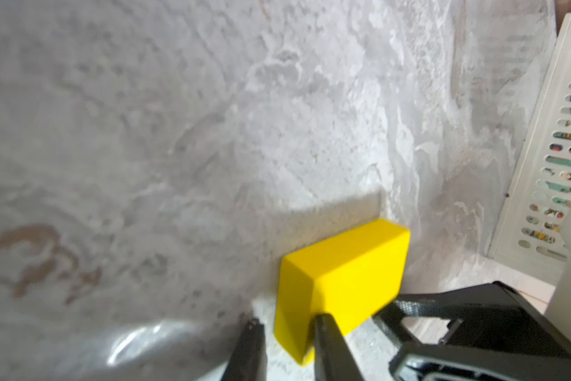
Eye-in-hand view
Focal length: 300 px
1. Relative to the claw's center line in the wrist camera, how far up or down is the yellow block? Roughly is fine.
up: 1 cm
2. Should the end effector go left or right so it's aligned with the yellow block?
right
